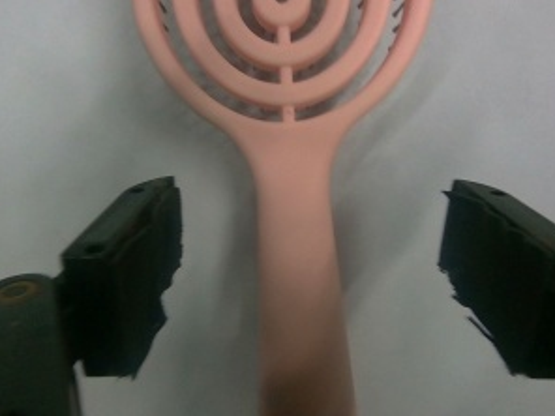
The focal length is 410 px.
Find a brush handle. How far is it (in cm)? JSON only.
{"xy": [304, 364], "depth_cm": 10.5}
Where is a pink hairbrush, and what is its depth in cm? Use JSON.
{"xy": [252, 57], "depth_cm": 10.2}
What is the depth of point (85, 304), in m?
0.067
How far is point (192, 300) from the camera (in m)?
0.137
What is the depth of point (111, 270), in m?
0.065
